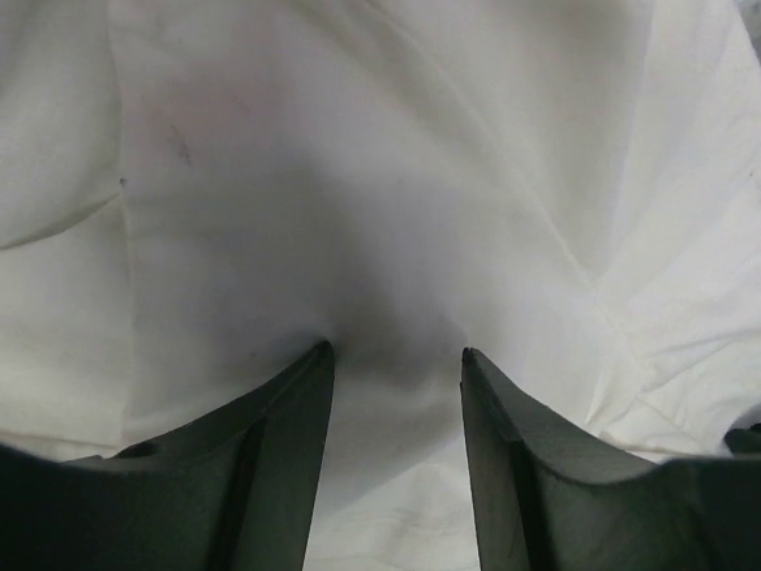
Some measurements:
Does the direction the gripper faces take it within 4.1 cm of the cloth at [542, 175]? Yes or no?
No
